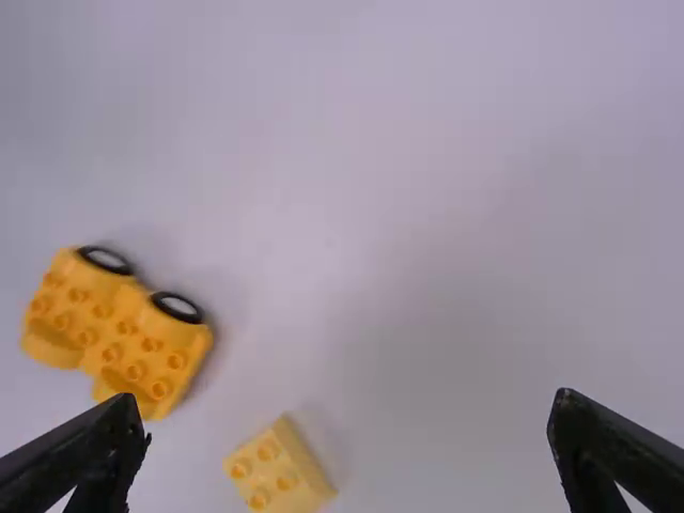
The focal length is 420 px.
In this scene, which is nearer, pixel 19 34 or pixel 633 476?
pixel 633 476

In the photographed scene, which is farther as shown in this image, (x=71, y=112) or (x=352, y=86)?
(x=71, y=112)

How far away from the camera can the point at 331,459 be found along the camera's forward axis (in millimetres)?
213

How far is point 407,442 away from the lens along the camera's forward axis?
20.8 cm

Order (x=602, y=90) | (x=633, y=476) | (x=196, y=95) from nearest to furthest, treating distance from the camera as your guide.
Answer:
(x=633, y=476)
(x=602, y=90)
(x=196, y=95)

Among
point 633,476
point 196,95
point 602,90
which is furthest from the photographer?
point 196,95

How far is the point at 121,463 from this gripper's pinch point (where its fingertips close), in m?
0.048

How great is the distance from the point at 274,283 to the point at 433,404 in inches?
3.96

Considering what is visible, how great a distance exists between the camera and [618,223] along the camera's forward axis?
19.5cm

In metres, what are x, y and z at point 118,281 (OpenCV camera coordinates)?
(-0.114, 0.010, 0.211)

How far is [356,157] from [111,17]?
162mm

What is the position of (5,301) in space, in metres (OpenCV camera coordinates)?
(-0.197, 0.024, 0.242)

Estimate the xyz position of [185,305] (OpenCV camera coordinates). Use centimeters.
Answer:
(-8.4, 2.3, 22.2)

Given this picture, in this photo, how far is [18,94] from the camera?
0.242 metres

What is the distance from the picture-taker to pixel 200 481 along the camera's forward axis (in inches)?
8.80

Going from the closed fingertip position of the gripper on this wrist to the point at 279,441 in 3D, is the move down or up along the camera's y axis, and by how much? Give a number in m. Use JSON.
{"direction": "down", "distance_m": 0.051}

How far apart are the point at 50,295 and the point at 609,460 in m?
0.241

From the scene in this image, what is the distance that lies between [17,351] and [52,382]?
0.094 ft

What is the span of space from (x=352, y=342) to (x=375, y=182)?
8.2 cm

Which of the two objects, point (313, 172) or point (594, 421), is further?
point (313, 172)

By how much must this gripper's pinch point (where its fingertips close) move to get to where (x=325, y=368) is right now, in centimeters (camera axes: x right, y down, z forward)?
(-1.0, 2.0, 11.9)

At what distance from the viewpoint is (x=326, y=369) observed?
0.703 ft

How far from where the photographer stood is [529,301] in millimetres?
200

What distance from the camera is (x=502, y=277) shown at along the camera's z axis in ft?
0.664

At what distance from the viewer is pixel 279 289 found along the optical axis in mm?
218

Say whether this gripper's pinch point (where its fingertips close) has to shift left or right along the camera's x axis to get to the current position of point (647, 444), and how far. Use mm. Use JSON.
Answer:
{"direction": "right", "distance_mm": 48}

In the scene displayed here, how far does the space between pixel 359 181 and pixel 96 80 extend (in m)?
0.162
